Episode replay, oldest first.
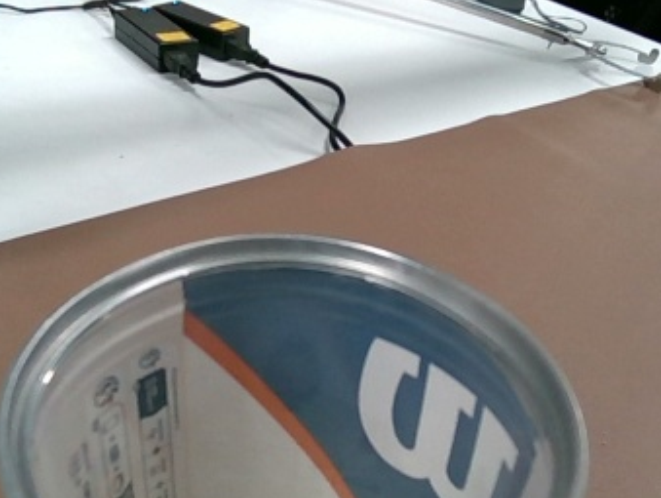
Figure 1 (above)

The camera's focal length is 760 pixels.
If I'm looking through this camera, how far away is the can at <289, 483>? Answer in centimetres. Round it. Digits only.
16
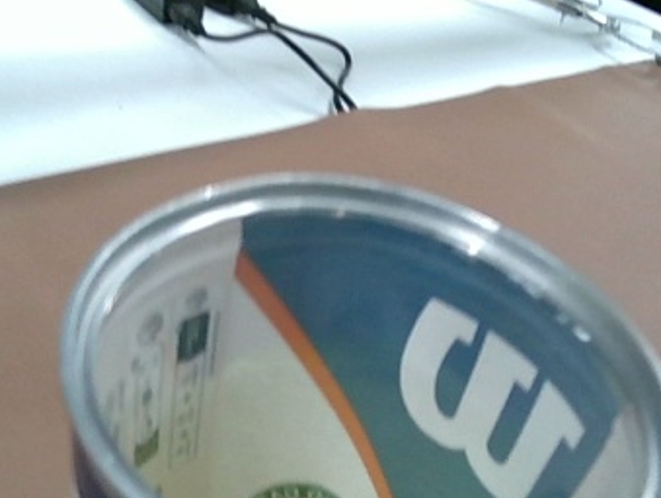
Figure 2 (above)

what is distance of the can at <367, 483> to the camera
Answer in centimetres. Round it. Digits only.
17
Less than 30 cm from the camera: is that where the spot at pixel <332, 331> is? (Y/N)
Y.
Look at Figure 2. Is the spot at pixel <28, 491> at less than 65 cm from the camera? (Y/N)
Y.
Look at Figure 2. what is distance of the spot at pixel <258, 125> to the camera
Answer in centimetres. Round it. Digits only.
60
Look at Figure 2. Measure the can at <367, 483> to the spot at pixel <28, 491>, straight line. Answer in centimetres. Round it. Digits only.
18
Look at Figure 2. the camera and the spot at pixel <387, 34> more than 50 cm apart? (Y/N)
Y.
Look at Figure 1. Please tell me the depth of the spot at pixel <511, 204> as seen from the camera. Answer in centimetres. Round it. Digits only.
60
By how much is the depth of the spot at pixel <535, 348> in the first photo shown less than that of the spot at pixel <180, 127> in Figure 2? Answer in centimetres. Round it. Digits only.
45
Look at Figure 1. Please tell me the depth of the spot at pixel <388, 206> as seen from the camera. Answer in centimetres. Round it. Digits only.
57
